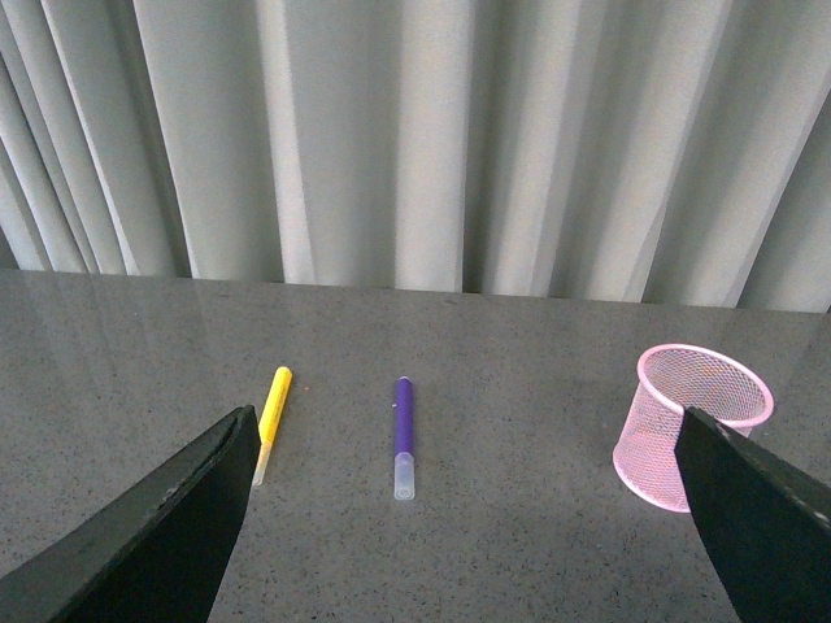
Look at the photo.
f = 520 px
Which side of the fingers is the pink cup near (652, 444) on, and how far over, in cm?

right: 16.5 cm

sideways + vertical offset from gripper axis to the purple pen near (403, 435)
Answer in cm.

left: 1.9 cm, then down: 23.3 cm

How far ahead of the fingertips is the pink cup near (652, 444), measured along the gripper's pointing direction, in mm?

roughly 203 mm

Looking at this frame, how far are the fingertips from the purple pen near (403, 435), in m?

roughly 0.343 m

